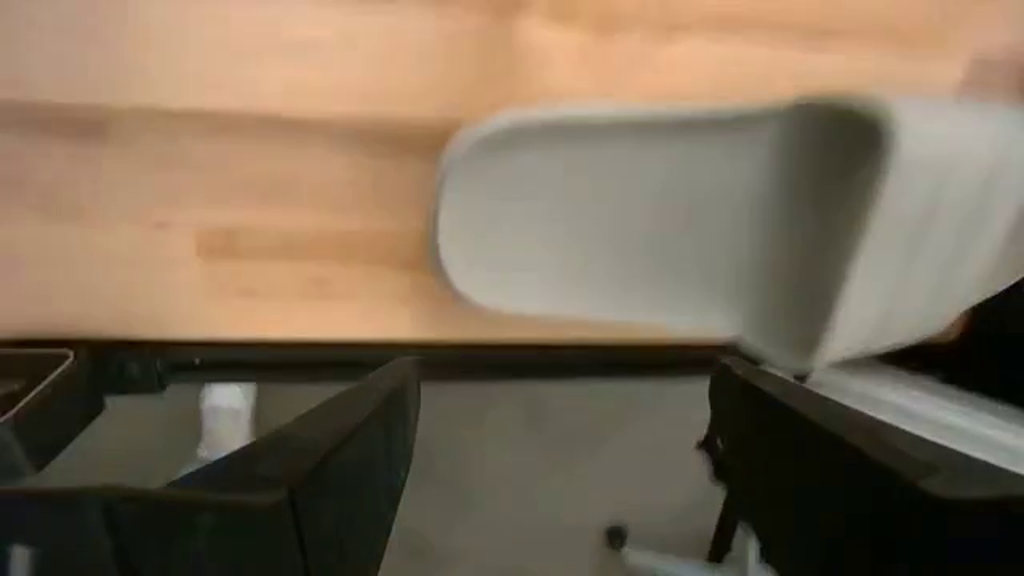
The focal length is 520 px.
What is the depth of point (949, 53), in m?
0.206
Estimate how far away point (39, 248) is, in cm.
20.7
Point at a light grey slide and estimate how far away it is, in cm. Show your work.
Pixel: (642, 216)
Endpoints: (729, 109), (729, 338)
Apparent size = 338 - 109 = 229 px
Actual size ~ 10.6 cm
Distance = focal length * actual size / apparent size = 520 * 10.6 / 229 = 24.1 cm
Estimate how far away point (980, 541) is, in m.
0.051
